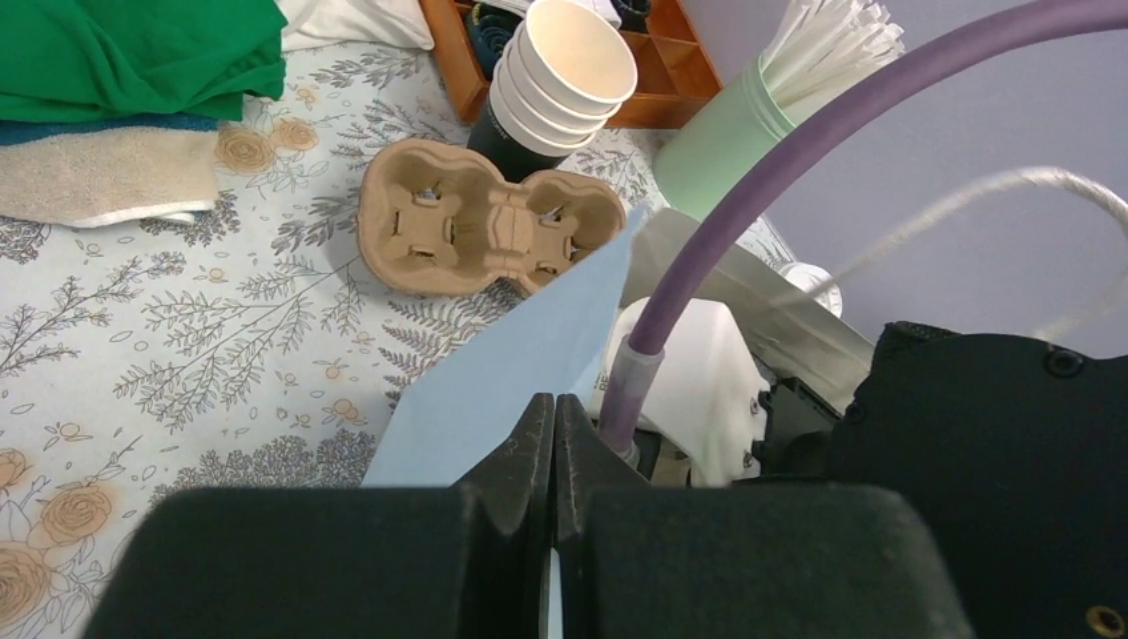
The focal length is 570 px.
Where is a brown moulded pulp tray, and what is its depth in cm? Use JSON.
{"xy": [459, 229], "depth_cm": 44.2}
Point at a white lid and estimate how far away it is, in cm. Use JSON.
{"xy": [809, 273], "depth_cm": 63.0}
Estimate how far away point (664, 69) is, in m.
0.65
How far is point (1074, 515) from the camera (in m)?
0.11
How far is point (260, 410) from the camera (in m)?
0.35
